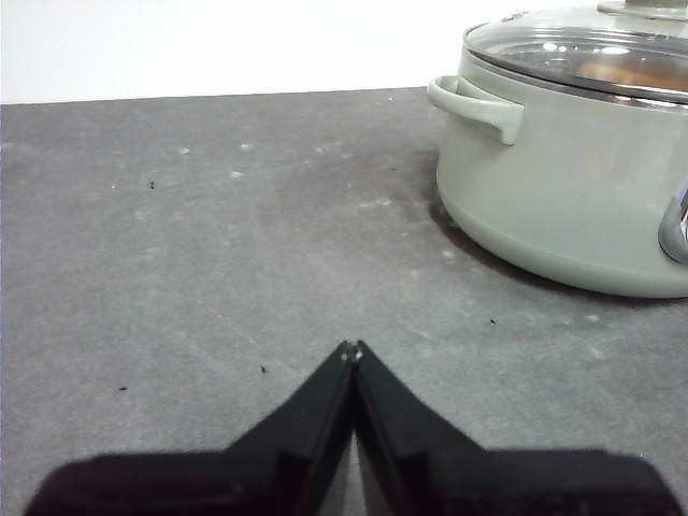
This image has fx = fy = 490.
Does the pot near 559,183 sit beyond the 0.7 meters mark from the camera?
nope
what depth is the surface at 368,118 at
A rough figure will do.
Depth: 63 centimeters.
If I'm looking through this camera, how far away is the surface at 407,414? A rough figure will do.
Somewhere near 9 centimeters.
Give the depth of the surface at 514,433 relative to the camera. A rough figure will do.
The camera is 25 centimeters from the surface at 514,433.
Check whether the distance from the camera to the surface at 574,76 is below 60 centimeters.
yep
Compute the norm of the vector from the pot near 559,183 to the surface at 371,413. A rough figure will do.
They're about 25 centimeters apart.
